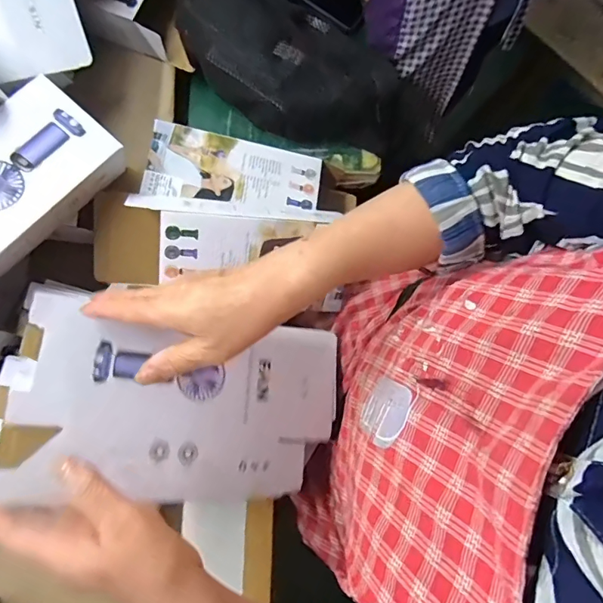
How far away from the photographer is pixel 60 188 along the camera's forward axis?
374 millimetres

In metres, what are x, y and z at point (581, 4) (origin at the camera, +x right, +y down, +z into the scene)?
(0.484, -0.515, 0.779)

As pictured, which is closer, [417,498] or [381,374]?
[417,498]

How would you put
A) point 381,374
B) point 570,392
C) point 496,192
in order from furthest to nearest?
point 381,374
point 496,192
point 570,392

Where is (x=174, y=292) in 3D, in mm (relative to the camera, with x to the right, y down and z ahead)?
(-86, -6, 297)

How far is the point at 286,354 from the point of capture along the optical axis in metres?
0.44

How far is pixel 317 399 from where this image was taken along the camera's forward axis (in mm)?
456

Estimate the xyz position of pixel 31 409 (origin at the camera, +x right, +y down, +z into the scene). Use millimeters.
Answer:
(-186, 74, 300)

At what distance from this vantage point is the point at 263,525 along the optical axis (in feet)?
1.61

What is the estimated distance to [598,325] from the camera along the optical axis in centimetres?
22.0

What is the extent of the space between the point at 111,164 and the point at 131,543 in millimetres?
314

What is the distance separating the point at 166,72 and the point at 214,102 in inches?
2.63

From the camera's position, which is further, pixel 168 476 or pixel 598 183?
pixel 168 476

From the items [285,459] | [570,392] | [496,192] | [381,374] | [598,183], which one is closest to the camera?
[570,392]

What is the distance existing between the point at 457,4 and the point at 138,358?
1.537 ft

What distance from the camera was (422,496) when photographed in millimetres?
263

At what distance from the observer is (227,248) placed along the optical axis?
0.42 meters

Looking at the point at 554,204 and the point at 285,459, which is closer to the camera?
the point at 554,204

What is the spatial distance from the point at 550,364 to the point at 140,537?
23.9 centimetres

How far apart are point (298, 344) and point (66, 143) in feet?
0.93

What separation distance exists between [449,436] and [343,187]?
0.37 meters

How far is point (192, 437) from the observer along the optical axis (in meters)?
0.37

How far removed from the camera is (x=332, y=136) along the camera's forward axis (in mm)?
530
